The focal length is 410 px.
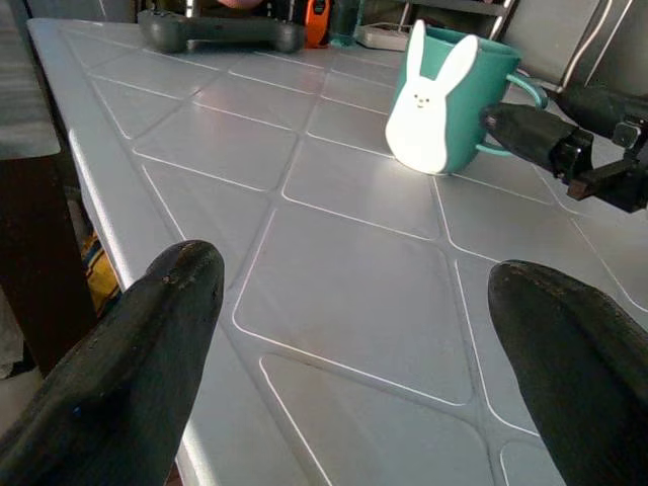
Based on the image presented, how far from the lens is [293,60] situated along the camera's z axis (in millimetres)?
524

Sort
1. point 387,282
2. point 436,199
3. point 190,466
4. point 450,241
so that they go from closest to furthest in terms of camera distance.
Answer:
point 190,466, point 387,282, point 450,241, point 436,199

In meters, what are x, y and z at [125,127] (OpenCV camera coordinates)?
(-0.148, -0.084, 0.296)

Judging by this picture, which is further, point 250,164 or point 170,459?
point 250,164

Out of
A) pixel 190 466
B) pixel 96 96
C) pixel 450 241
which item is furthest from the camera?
pixel 96 96

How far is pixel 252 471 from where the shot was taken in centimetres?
12.3

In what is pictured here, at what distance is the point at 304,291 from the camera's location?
0.190m

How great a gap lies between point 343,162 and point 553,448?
0.847ft

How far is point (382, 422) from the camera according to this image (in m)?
0.144

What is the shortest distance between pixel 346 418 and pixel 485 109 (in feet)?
0.724

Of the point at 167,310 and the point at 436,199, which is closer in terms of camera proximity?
the point at 167,310

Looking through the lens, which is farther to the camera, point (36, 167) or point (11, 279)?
point (11, 279)

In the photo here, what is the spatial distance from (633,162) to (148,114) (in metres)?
0.325

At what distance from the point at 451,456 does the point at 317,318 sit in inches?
2.88

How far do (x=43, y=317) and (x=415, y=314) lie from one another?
1.175 feet

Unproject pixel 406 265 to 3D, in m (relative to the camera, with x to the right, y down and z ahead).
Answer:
(0.042, 0.012, 0.221)

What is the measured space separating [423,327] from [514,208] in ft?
0.537

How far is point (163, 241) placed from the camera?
0.202 meters

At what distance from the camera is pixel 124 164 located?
25.4 centimetres

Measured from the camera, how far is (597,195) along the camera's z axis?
9.02 inches

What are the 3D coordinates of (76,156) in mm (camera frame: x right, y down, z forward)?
(-162, -56, 262)

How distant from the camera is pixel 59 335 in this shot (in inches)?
15.74

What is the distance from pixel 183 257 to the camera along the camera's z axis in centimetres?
8.5
